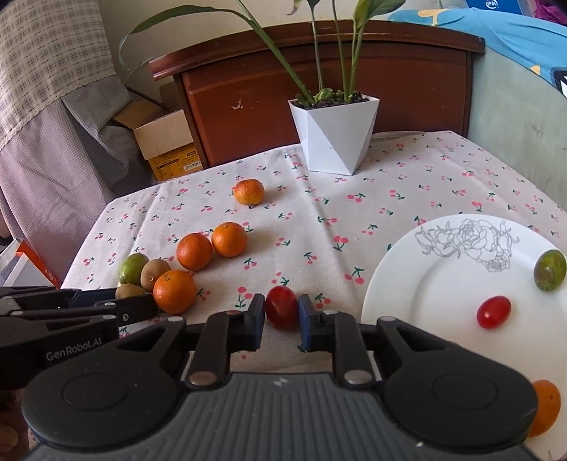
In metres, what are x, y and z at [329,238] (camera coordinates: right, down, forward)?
(0.040, 0.000, 0.213)

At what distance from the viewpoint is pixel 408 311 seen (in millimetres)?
143

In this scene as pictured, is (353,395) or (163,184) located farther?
(163,184)

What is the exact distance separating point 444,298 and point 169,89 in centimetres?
77.2

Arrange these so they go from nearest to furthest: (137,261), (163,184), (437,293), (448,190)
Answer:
(437,293)
(137,261)
(448,190)
(163,184)

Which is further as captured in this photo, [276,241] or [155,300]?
[276,241]

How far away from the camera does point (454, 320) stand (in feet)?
0.440

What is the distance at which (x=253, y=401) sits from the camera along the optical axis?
0.049 m

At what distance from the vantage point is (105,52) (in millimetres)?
370

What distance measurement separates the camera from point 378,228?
21.4cm

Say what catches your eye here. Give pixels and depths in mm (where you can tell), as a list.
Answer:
- green fruit [550,270]
- orange [546,408]
- red cherry tomato [282,301]: 140 mm
- white plate [425,284]: 156 mm

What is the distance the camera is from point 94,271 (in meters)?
0.233

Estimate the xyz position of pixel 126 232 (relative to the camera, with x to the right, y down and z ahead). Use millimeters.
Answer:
(-181, -8, 275)

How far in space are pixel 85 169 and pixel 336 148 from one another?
423 millimetres

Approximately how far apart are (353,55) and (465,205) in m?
0.191

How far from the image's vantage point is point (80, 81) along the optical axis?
1.051 ft

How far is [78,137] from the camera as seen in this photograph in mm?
342

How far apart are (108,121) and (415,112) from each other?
0.544 metres
